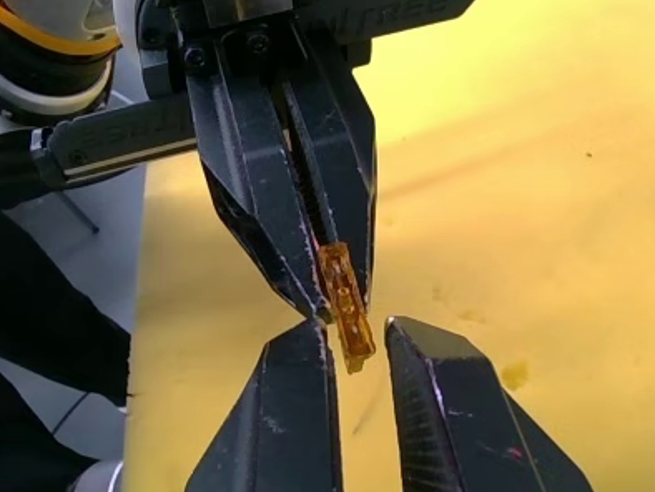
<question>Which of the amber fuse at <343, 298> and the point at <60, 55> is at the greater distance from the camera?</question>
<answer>The point at <60, 55></answer>
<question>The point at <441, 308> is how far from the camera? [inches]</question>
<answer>11.1 in</answer>
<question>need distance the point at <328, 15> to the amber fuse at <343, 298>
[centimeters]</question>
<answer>7.4 cm</answer>
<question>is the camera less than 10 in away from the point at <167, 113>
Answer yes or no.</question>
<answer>Yes</answer>
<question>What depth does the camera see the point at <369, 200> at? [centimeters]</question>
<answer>11.3 cm</answer>
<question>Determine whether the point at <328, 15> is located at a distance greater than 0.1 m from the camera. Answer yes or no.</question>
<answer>Yes</answer>
